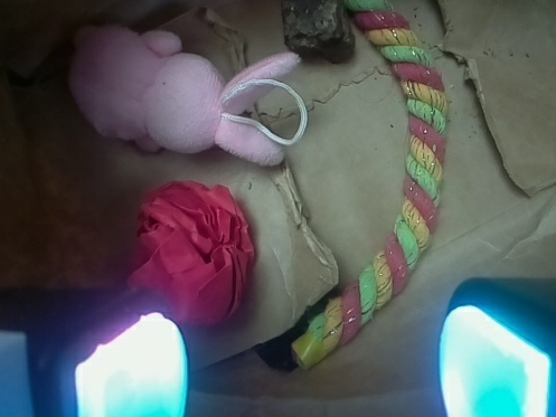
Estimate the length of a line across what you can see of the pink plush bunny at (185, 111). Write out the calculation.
Actual size: about 3.8 cm
Opposite edges: (181, 151), (193, 54)
Size in the image = sqrt((193 - 181)^2 + (151 - 54)^2) = 98 px
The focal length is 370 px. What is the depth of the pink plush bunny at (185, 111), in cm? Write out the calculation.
Depth = focal length * actual size / size in the image = 370 * 3.8 / 98 = 14.3 cm
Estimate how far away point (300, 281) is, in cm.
16.6
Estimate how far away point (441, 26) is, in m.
0.191
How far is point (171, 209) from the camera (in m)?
0.149
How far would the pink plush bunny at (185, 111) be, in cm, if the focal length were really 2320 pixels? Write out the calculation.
Depth = focal length * actual size / size in the image = 2320 * 3.8 / 98 = 90.0 cm
